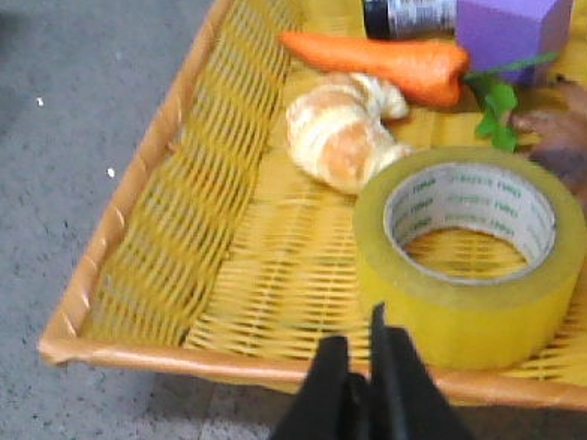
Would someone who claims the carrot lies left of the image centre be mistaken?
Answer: yes
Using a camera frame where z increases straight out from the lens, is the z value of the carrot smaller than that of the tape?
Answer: no
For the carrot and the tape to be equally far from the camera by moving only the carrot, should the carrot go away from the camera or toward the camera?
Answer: toward the camera
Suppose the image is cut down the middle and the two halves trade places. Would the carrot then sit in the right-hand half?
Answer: no
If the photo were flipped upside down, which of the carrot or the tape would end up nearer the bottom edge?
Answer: the carrot
